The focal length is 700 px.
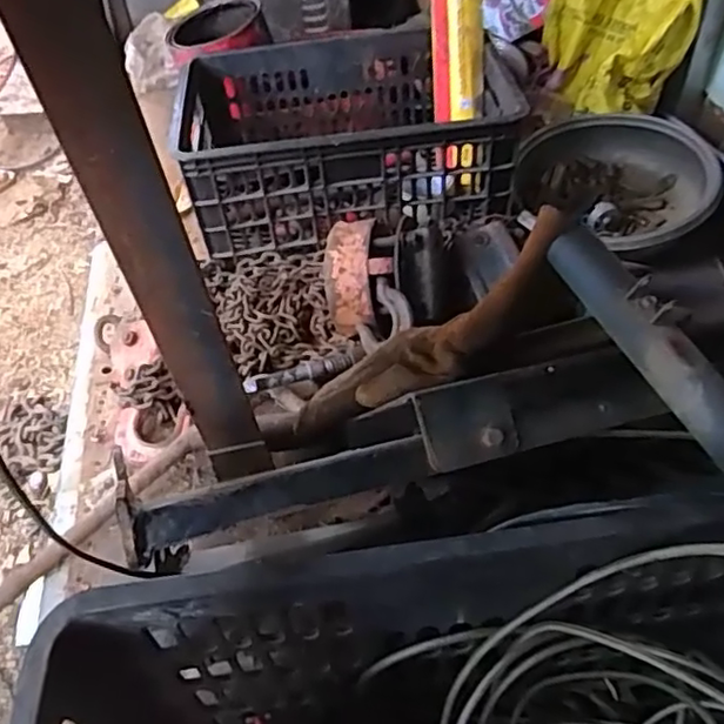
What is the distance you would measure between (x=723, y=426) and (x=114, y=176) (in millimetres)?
437

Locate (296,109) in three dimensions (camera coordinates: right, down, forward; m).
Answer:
(-0.102, -0.395, 1.096)

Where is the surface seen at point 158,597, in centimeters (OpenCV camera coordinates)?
(-11.5, 13.3, 39.6)

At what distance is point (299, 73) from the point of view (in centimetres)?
106.0

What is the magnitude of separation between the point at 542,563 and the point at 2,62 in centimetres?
224.0

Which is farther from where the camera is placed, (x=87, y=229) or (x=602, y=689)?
(x=87, y=229)

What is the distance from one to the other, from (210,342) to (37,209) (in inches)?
43.54

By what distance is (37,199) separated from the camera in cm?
146.0

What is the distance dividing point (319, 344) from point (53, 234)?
784mm

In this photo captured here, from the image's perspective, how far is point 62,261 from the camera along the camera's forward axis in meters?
1.327

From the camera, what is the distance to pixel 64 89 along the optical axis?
0.384 metres

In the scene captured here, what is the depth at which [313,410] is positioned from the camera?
2.124ft

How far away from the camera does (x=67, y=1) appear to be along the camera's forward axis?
0.351 metres

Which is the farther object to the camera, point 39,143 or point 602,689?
point 39,143

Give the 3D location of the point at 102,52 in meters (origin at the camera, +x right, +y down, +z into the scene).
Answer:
(-0.137, -0.164, 0.370)

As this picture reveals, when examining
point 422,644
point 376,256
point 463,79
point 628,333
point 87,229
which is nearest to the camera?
point 422,644

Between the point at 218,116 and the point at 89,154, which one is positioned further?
the point at 218,116

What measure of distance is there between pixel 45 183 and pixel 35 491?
0.807 metres

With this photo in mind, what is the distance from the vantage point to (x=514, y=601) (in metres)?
0.440

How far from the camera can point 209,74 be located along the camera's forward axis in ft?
3.445

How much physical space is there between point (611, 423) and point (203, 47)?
32.72 inches

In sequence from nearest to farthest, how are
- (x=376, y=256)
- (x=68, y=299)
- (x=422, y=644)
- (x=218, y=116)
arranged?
(x=422, y=644) → (x=376, y=256) → (x=218, y=116) → (x=68, y=299)

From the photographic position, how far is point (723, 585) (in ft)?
1.630
